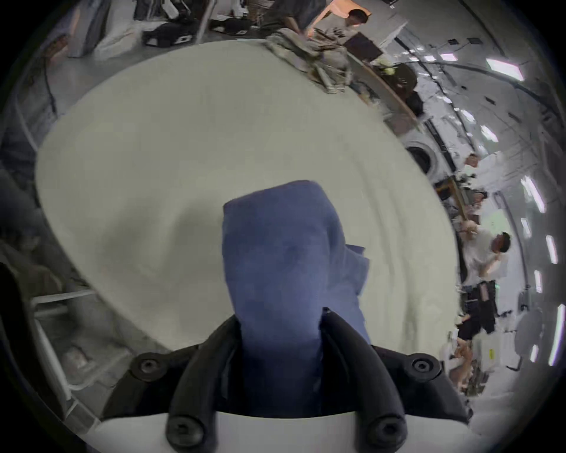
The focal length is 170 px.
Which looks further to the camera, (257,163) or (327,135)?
(327,135)

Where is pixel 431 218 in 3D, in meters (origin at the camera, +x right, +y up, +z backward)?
(0.693, 0.038, -0.587)

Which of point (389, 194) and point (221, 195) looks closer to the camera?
point (221, 195)

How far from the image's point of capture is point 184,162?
174mm

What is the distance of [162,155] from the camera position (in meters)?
0.161

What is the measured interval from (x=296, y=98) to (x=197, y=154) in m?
0.292

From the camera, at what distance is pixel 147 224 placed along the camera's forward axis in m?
0.139

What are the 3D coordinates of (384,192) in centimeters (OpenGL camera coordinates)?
(26.2, 9.1, -38.0)

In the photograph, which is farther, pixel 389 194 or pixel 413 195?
pixel 413 195

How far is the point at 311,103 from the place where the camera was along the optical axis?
34.9 centimetres

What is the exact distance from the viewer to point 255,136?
0.236 m

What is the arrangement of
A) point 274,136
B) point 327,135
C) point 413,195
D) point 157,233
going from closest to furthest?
point 157,233 → point 274,136 → point 327,135 → point 413,195

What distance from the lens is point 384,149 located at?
1.660 feet

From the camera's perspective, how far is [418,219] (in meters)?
0.468

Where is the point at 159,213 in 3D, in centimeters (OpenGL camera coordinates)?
(-13.3, 1.5, -14.7)

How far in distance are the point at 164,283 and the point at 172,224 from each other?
62mm

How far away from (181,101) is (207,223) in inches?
8.66

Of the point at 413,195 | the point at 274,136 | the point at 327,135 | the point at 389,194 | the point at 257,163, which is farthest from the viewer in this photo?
the point at 413,195

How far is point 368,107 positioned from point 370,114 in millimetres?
110

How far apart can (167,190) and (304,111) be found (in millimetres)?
328

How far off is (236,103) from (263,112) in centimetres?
5.3

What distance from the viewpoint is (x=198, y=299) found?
0.148m

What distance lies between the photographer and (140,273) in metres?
0.125
